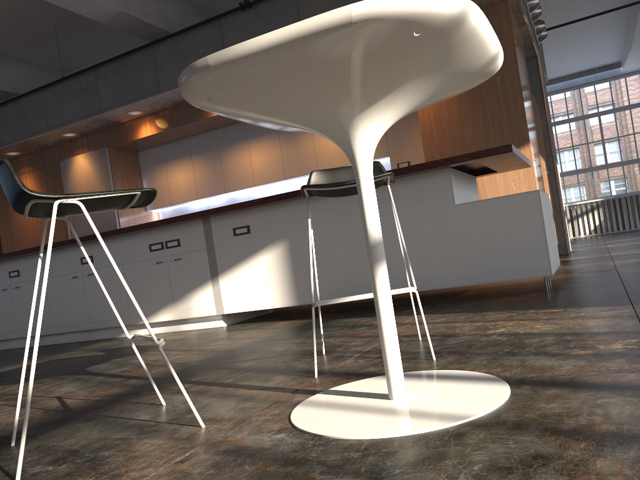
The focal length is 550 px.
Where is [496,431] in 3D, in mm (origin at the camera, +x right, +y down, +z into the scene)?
(336, 393, 1213)

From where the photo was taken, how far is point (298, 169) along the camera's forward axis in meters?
7.18

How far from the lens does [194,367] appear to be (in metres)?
2.73

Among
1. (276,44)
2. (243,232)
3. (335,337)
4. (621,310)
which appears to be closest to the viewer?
(276,44)

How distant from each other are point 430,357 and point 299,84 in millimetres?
1191

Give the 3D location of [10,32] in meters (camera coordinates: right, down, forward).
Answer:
(-4.34, -2.86, 7.20)

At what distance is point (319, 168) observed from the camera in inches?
278

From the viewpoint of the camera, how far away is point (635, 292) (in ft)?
9.80

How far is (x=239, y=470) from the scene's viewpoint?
121 cm

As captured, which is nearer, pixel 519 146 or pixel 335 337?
pixel 335 337

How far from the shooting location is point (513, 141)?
5539 mm

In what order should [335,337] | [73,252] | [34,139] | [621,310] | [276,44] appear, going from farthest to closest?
[34,139] → [73,252] → [335,337] → [621,310] → [276,44]

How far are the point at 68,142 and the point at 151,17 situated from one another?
8.68 feet

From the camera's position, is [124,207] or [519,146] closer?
[124,207]

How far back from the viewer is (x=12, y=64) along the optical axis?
7.99m

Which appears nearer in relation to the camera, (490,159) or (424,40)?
(424,40)

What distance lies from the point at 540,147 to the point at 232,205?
4.24m

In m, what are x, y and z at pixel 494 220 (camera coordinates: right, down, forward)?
(0.99, -0.20, 3.61)

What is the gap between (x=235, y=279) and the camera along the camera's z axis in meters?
4.47

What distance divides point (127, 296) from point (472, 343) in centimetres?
367

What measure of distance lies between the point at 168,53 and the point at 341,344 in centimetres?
527

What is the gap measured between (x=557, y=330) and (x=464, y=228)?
152 centimetres

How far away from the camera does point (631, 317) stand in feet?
7.53
